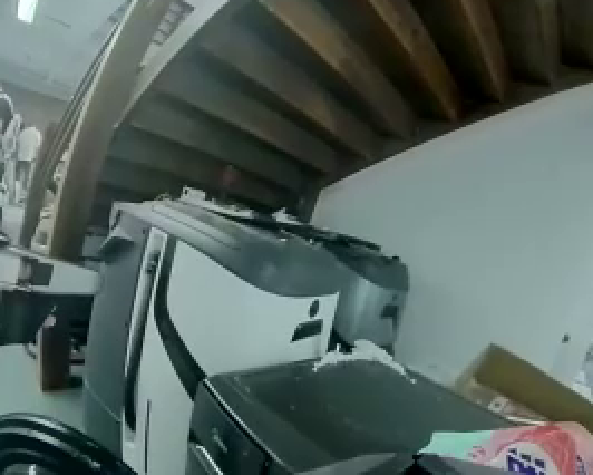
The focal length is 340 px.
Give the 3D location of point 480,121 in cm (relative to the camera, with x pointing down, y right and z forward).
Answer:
(-66.8, 94.4, 161.7)

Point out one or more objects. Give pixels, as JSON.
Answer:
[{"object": "door", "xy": [41, 469]}]

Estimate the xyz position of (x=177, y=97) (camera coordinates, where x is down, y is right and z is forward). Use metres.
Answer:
(-0.581, -0.516, 1.453)

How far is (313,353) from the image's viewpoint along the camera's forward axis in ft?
3.239

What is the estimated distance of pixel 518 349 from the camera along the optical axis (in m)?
1.312

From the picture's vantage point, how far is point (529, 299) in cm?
131.9

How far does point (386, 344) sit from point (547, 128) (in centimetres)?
140.3

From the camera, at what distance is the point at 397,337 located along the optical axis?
1735 millimetres

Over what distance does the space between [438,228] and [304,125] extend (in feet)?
3.025

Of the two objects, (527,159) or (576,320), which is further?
(527,159)

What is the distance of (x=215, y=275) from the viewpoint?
801 millimetres

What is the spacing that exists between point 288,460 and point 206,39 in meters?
1.329

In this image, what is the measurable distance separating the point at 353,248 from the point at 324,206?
2.904ft

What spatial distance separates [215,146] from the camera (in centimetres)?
186.5

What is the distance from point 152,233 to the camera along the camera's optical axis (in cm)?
91.0

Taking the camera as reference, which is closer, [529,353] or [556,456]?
[556,456]

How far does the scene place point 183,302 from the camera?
32.58 inches

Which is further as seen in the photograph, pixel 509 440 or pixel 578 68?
pixel 578 68
